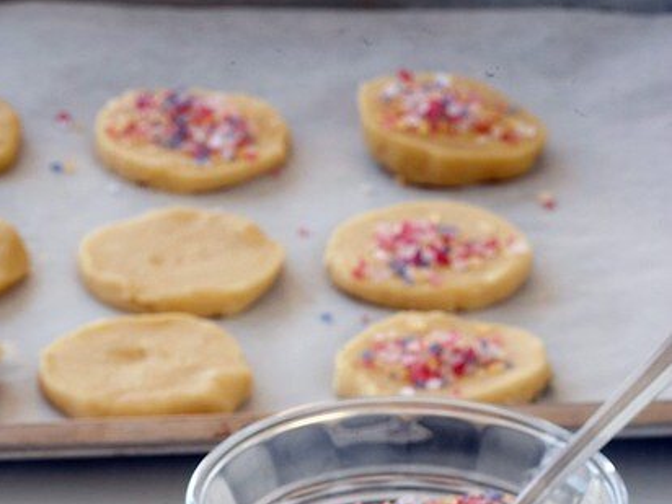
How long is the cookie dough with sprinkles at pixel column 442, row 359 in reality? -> approximately 5.7 centimeters
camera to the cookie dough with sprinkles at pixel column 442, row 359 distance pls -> approximately 84.2 centimeters
